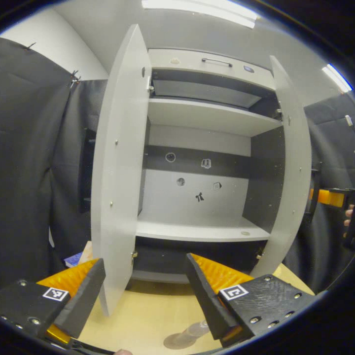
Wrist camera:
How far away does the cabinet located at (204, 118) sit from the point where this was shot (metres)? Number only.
0.585
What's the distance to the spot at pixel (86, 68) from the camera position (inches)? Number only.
49.9
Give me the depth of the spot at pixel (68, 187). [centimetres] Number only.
84.4
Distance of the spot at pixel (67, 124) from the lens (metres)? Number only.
0.873
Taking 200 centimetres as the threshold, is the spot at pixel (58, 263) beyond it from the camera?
No.
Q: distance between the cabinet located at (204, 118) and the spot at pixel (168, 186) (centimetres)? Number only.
38.3
